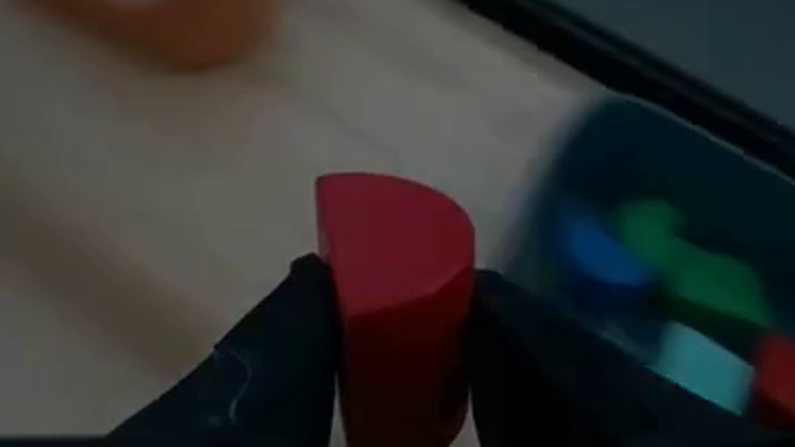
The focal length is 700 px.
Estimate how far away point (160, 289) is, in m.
0.264
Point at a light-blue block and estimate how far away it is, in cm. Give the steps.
Pixel: (697, 362)
Edges: (662, 346), (749, 389)
Size in pixels = sqrt((749 - 662)**2 + (389 - 346)**2) = 97 px
Real size ~ 3.4 cm
Distance from the camera = focal length * real size / size in pixels = 700 * 3.4 / 97 = 24.5 cm
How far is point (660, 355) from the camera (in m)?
0.267
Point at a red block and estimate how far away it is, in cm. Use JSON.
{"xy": [396, 228], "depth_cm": 9.5}
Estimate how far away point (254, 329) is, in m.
0.081
